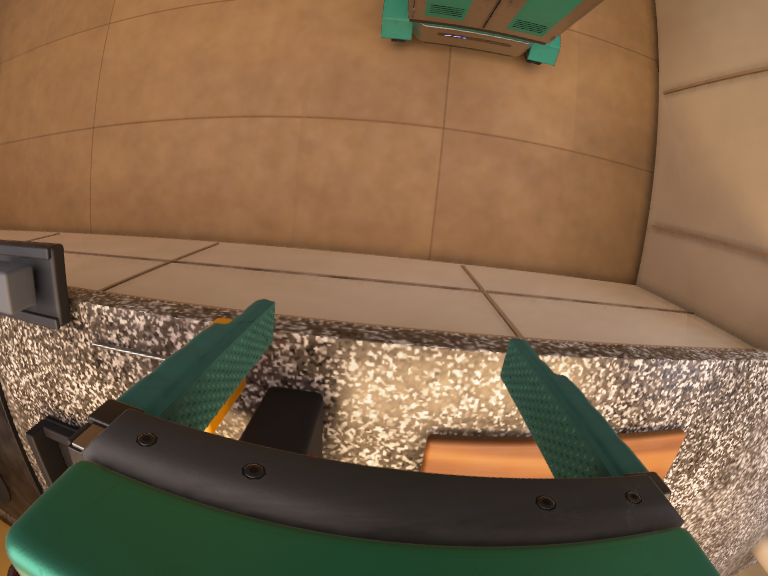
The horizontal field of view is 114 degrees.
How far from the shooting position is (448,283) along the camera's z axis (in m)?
0.959

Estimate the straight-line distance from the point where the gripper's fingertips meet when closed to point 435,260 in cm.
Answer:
106.8

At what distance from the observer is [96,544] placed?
37mm

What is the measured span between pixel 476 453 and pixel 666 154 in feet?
4.215

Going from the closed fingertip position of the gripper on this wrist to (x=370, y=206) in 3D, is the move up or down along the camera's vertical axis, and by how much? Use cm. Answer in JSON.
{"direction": "up", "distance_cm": 28.9}

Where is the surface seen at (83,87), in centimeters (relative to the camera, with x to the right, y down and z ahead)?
(-123.0, -82.1, 109.0)

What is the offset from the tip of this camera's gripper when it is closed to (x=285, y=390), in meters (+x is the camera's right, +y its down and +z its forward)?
(-0.102, 0.074, 0.163)

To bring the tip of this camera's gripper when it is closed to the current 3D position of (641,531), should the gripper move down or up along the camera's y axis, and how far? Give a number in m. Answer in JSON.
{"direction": "down", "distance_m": 0.022}

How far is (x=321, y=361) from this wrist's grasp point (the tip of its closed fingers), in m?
0.183

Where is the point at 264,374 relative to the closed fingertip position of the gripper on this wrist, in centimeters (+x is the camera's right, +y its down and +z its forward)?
(-12.7, 6.0, 17.1)

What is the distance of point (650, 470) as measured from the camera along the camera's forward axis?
1.277 ft

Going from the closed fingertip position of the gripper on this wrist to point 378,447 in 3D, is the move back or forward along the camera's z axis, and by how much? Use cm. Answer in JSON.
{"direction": "forward", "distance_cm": 19.1}

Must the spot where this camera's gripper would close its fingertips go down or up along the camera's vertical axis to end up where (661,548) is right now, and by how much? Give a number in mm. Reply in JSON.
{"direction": "down", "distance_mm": 22}

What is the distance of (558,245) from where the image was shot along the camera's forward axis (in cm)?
122.9

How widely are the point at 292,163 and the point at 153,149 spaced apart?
0.550 meters

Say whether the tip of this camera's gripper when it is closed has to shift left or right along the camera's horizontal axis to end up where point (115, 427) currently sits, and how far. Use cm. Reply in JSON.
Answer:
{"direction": "left", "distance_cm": 6.1}

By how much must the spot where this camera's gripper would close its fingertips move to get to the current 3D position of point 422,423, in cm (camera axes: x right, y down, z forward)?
(3.7, 11.4, 18.2)

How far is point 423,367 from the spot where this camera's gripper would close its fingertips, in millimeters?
175

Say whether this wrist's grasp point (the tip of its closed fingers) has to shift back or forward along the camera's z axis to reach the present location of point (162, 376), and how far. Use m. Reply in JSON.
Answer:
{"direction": "back", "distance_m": 0.099}

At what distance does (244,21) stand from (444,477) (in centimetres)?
145.0
